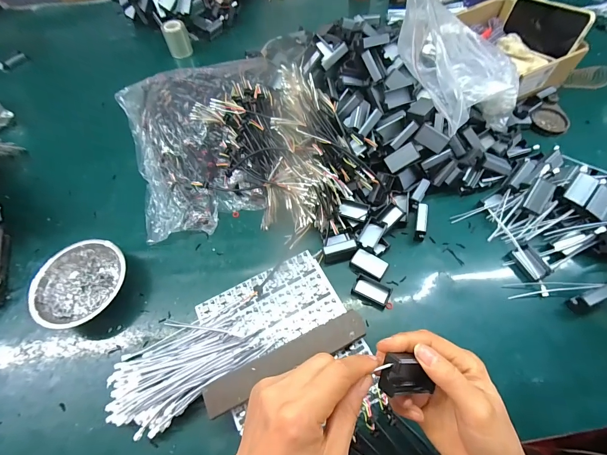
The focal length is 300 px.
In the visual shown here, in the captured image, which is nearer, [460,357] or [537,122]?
[460,357]

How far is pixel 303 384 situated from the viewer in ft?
0.668

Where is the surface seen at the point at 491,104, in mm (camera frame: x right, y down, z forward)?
(306, -200, 495)

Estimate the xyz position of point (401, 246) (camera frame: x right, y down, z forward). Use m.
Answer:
(0.155, 0.030, 0.481)

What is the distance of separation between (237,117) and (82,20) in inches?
25.28

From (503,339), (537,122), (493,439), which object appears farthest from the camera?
(537,122)

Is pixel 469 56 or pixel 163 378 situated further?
pixel 469 56

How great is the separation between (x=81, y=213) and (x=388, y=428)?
0.583m

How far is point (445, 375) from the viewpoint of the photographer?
0.759 ft

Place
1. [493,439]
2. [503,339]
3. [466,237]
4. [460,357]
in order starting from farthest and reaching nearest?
1. [466,237]
2. [503,339]
3. [460,357]
4. [493,439]

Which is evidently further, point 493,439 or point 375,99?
point 375,99

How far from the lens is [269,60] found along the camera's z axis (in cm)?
60.2

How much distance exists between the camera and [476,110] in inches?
20.08

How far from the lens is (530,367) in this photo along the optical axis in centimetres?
38.7

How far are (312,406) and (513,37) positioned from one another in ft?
2.530

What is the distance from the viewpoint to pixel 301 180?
46.8 centimetres

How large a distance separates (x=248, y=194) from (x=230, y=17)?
552 millimetres

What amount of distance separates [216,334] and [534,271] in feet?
1.489

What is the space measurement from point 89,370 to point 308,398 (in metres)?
0.375

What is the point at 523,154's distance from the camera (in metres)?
0.543

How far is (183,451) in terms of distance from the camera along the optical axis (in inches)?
14.27

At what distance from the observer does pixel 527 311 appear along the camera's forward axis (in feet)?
1.374

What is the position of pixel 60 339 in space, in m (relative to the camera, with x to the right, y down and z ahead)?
(-0.345, 0.159, 0.432)
